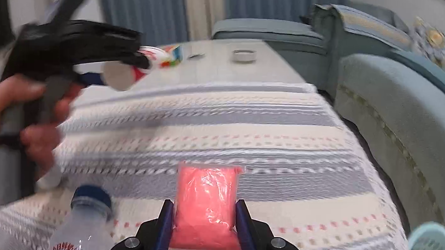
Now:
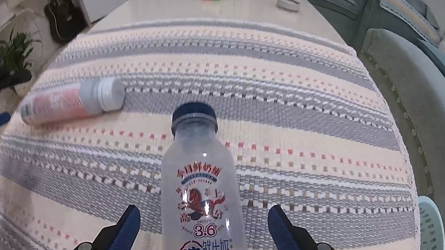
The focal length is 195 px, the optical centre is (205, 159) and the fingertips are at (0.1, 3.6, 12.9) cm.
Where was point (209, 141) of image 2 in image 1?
[94, 224]
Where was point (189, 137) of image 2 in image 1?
[74, 219]
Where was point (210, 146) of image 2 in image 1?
[95, 230]
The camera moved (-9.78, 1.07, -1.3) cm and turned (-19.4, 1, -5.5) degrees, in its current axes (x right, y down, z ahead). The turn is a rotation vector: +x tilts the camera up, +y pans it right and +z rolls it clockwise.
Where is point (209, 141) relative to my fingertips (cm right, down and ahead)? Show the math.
In image 1: (94, 224)
Lens distortion: too large to triangulate
Depth by eye ≈ 14.2 cm
Right of the camera = (x − centre x) × depth ÷ focal length = (209 − 205) × 14.2 ÷ 195 = 0.3 cm
Down from the camera = (y − centre y) × depth ÷ focal length = (141 − 159) × 14.2 ÷ 195 = -1.3 cm
Offset = (right, down, depth) − fingertips = (0.3, -1.3, 14.2) − (0.1, 3.6, 12.9) = (0.2, -4.9, 1.3) cm
Between the fingers? no
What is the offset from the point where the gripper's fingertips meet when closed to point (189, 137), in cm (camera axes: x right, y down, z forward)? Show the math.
In image 1: (74, 219)
Lens distortion: too large to triangulate
Depth by eye ≈ 14.5 cm
Right of the camera = (x − centre x) × depth ÷ focal length = (189 − 205) × 14.5 ÷ 195 = -1.2 cm
Down from the camera = (y − centre y) × depth ÷ focal length = (137 − 159) × 14.5 ÷ 195 = -1.6 cm
Offset = (right, down, depth) − fingertips = (-1.2, -1.6, 14.5) − (0.1, 3.6, 12.9) = (-1.3, -5.2, 1.6) cm
Between the fingers? no
